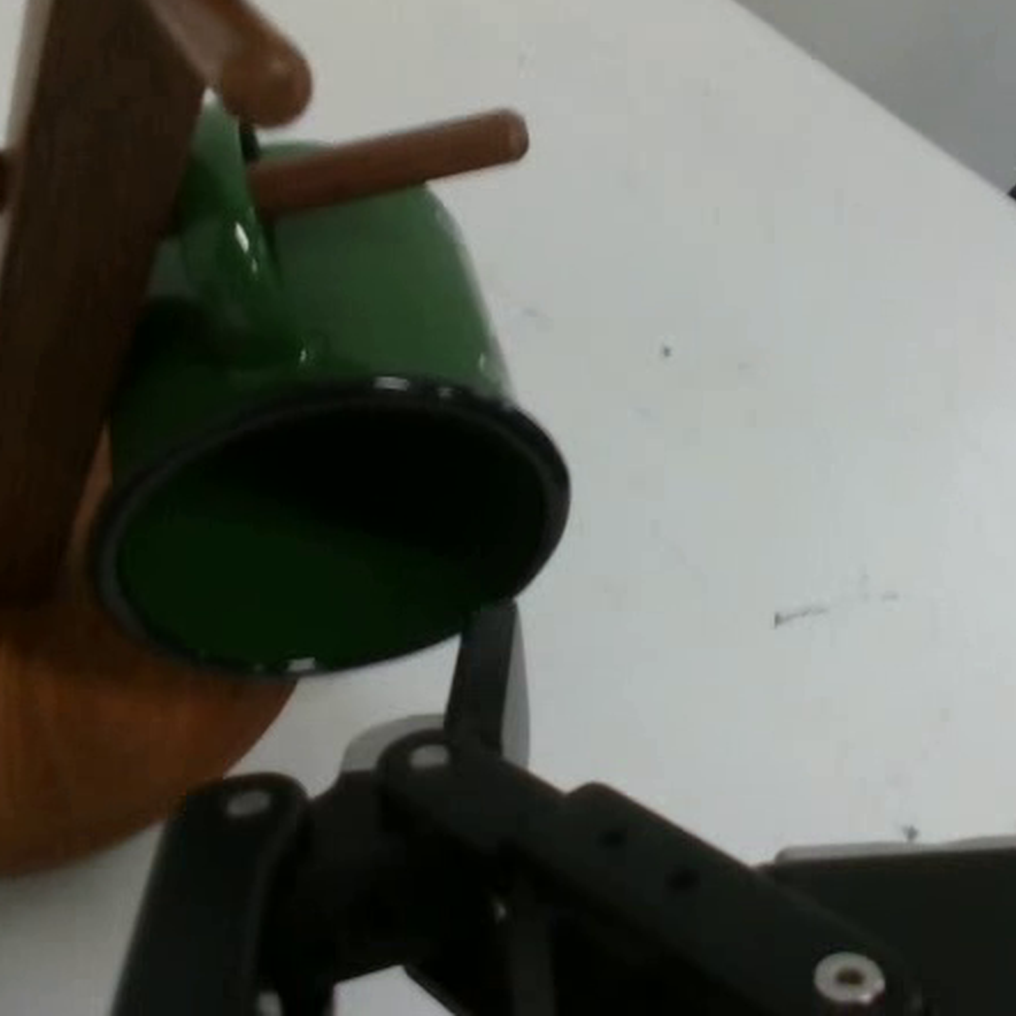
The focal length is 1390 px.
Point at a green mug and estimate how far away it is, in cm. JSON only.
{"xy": [339, 481], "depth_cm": 32.4}
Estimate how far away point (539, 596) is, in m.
0.386
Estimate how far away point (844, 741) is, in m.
0.403
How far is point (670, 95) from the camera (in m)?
0.556
